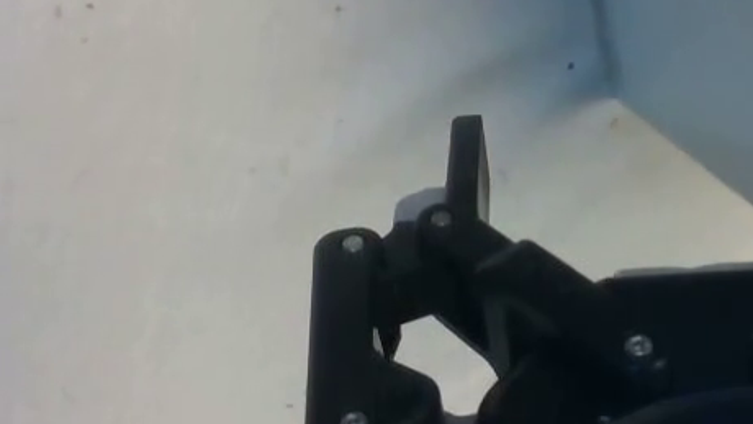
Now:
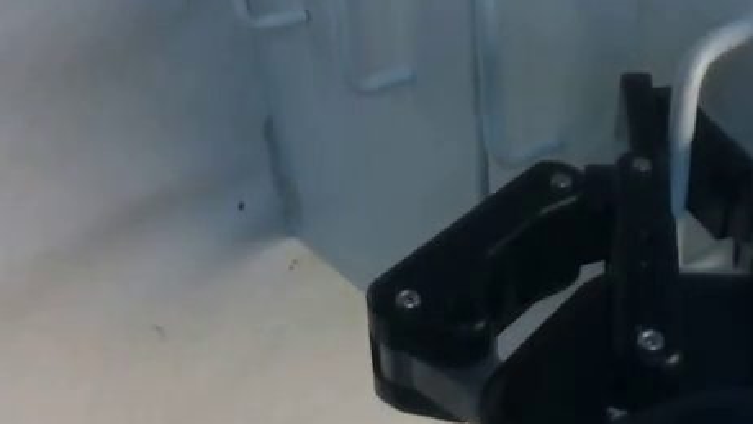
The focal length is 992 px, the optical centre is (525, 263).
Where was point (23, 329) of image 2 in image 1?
[399, 164]
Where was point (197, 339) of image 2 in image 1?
[530, 186]
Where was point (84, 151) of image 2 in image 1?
[446, 14]
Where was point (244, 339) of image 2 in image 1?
[569, 190]
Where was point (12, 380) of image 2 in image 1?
[390, 206]
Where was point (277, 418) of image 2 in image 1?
[596, 264]
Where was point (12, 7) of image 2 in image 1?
out of view
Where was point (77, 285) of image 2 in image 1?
[439, 130]
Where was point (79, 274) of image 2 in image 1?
[441, 120]
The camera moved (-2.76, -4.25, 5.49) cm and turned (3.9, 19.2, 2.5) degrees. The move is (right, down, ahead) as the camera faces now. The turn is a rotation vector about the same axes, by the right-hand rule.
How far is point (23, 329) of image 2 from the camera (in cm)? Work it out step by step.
In image 1: (399, 164)
Lens distortion: small
Corrected for the turn = (399, 164) rotated by (-3.9, -19.2, -2.5) degrees = (30, 239)
Parallax in y = 239 - 329 = -90 px
Pixels from centre = 239 - 263 = -24 px
Depth = (focal length * move down - pixels from centre * move ahead) / parallax = (992 * (-4.25) - (-24) * 5.49) / (-90) = (-4216 - (-131.76)) / (-90) = -4084.24 / (-90) = 45.4 cm
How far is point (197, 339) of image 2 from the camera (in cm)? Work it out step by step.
In image 1: (530, 186)
Lens distortion: small
Corrected for the turn = (530, 186) rotated by (-3.9, -19.2, -2.5) degrees = (184, 259)
Parallax in y = 259 - 339 = -80 px
Pixels from centre = 259 - 263 = -4 px
Depth = (focal length * move down - pixels from centre * move ahead) / parallax = (992 * (-4.25) - (-4) * 5.49) / (-80) = (-4216 - (-21.96)) / (-80) = -4194.04 / (-80) = 52.4 cm
